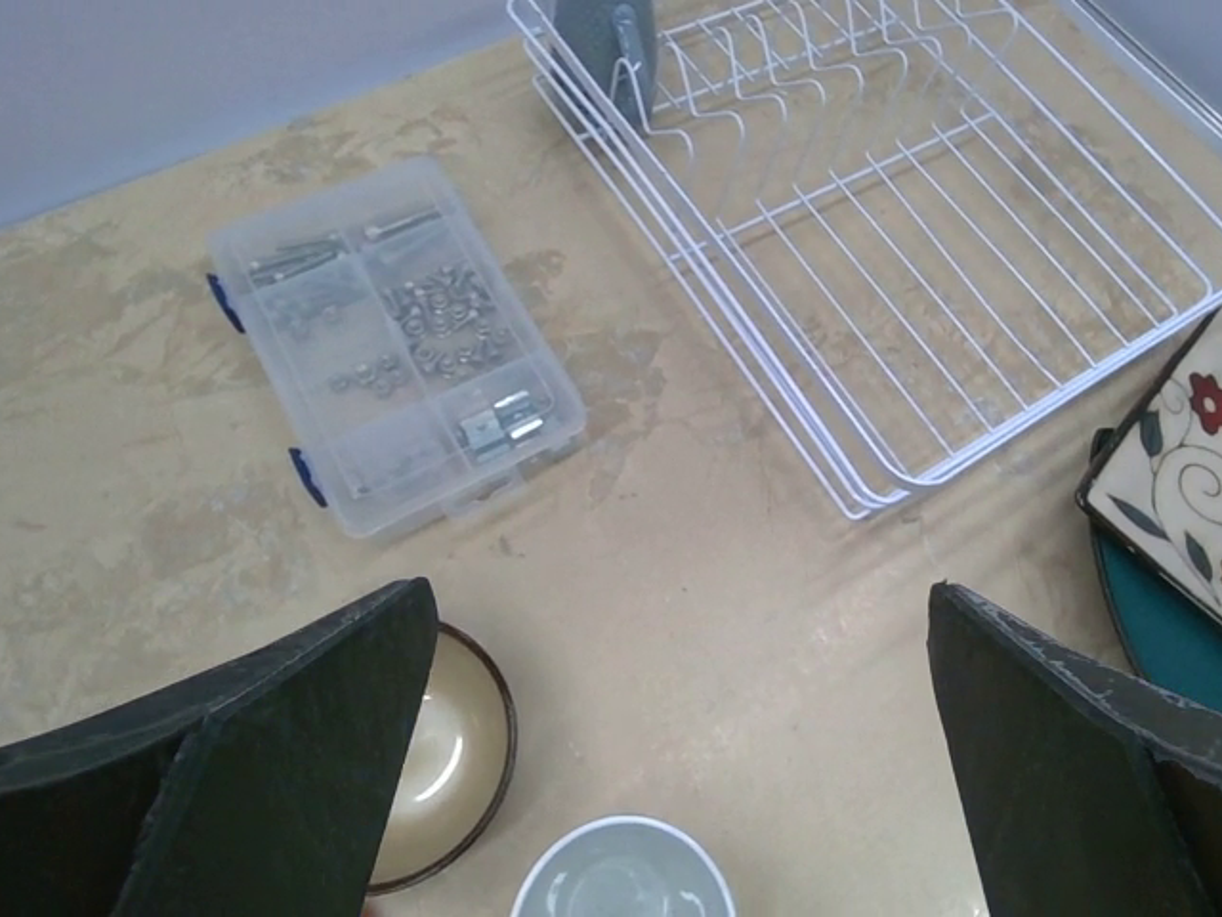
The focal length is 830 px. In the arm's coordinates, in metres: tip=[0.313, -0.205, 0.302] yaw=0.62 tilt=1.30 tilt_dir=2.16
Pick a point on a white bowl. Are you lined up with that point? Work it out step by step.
White bowl: at (627, 868)
Spot straight below the gripper: (642, 770)
Error right in the picture ≈ -0.006 m
Error up in the picture ≈ -0.044 m
Picture right, in the arm's axes = (cos(yaw), sin(yaw)) = (cos(0.62), sin(0.62)) = (0.814, 0.581)
Picture up, in the arm's axes = (-sin(yaw), cos(yaw)) = (-0.581, 0.814)
Move = error right × picture right + error up × picture up = -0.006 × (0.814, 0.581) + (-0.044) × (-0.581, 0.814) = (0.021, -0.039) m
Target = tip + move = (0.313, -0.205) + (0.021, -0.039) = (0.334, -0.244) m
Length of the move = √(0.021² + (-0.039)²) = 0.044 m
Lined up (within 0.02 m)? 0.044 ≥ 0.02, so no
